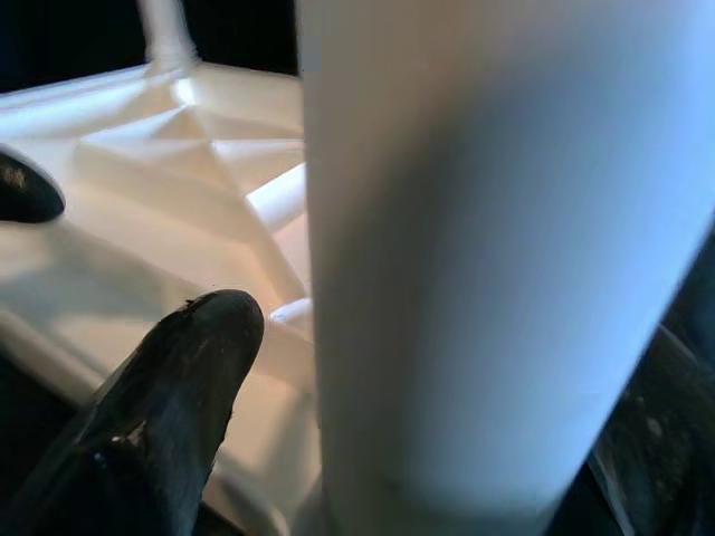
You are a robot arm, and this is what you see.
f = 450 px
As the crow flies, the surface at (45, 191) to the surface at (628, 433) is 16.2 cm.
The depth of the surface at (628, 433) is 6.3 cm.
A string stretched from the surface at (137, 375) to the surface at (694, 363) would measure 7.8 cm.
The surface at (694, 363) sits 6.1 cm from the camera.
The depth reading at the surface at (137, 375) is 6.5 cm.
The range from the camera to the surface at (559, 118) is 4.3 cm.
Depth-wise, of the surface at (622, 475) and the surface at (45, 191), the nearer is the surface at (622, 475).
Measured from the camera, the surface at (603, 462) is 6.7 cm away.
